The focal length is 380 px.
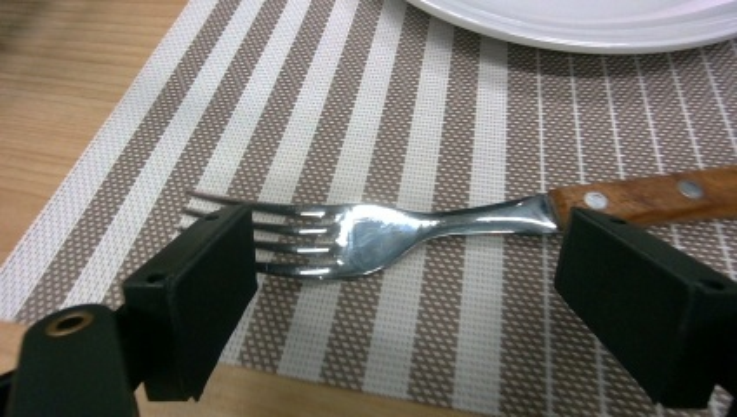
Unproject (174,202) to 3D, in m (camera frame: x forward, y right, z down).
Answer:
(0.125, -0.064, -0.002)

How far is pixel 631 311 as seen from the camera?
6.9cm

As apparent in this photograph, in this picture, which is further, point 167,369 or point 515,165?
point 515,165

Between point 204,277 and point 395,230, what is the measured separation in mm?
59

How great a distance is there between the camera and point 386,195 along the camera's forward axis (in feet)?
0.402

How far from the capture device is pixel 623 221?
79 millimetres

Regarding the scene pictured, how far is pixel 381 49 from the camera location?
158 millimetres

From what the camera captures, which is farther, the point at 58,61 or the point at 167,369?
the point at 58,61

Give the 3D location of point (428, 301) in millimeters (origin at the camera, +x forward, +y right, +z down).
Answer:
(105, 17, 26)

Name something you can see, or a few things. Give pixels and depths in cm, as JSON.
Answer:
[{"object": "riveted wooden handle", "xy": [645, 198], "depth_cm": 10.6}, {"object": "brown-and-white striped placemat", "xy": [418, 113], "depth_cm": 13.9}]

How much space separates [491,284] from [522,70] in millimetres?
90

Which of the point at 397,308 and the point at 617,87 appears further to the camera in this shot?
the point at 617,87

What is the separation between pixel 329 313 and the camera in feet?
0.344

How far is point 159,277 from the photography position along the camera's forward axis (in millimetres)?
63

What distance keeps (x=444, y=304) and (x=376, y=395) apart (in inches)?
1.16

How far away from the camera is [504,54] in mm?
153

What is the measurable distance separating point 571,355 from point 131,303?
100mm

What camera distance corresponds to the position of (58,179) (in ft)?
0.432
